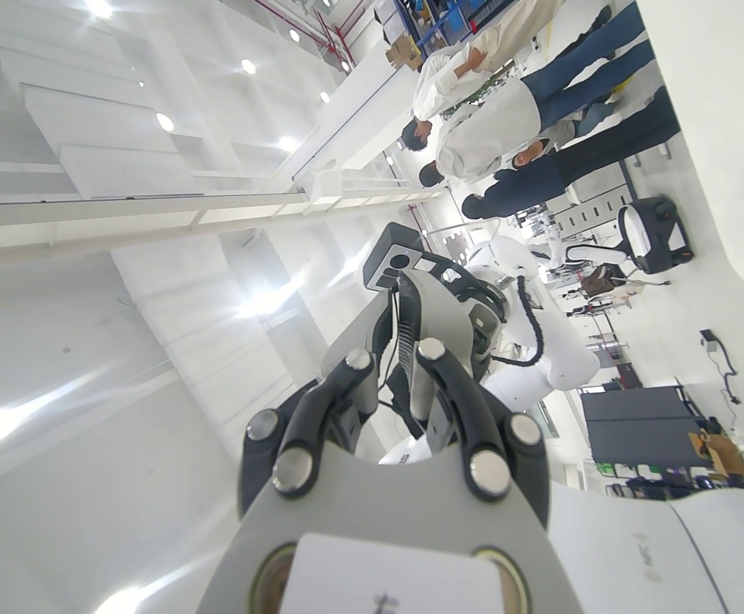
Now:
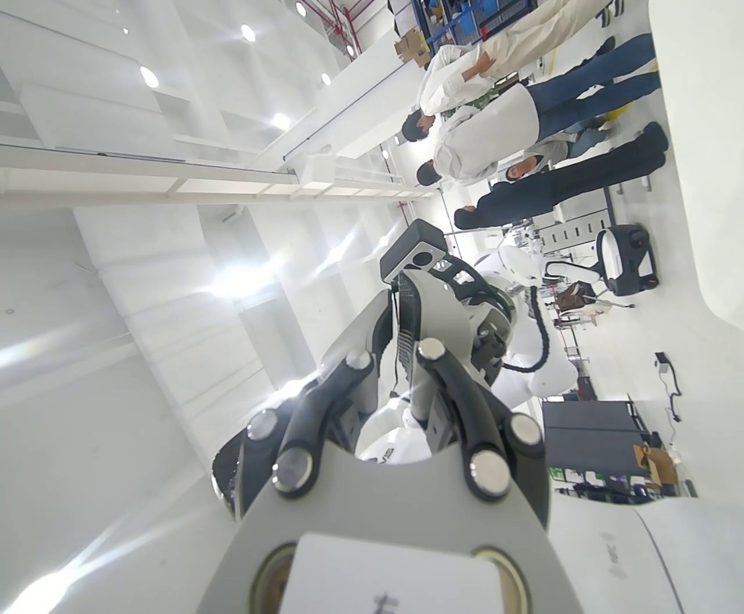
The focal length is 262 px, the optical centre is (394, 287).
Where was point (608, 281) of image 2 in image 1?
[636, 259]
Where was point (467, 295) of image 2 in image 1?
[457, 292]
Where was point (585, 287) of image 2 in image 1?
[612, 269]
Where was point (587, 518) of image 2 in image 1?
[618, 518]
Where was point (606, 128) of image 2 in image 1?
[613, 101]
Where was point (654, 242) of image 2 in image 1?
[683, 213]
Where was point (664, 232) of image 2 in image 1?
[691, 201]
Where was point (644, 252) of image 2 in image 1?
[673, 224]
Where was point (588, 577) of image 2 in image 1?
[620, 582]
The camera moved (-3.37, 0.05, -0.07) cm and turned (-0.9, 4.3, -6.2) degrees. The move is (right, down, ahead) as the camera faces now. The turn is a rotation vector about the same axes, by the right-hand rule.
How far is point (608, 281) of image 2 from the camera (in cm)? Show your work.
In image 1: (636, 259)
Lens distortion: small
Without the rotation = (636, 259) rotated by (0.9, -4.3, 6.2) degrees = (604, 280)
Disparity in x = 604 - 608 = -4 px, too small to triangulate
Estimated depth ≈ 272.6 cm
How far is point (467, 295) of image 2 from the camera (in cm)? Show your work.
In image 1: (457, 292)
Lens distortion: small
Without the rotation = (457, 292) rotated by (0.9, -4.3, 6.2) degrees = (436, 293)
Disparity in x = 436 - 467 = -31 px
Pixels from centre = 436 - 394 = 42 px
Depth = (focal length * move right - pixels from centre * move ahead) / disparity = (262 * (-3.37) - 42 * (-0.07)) / (-31) = (-882.94 - (-2.94)) / (-31) = -880 / (-31) = 28.4 cm
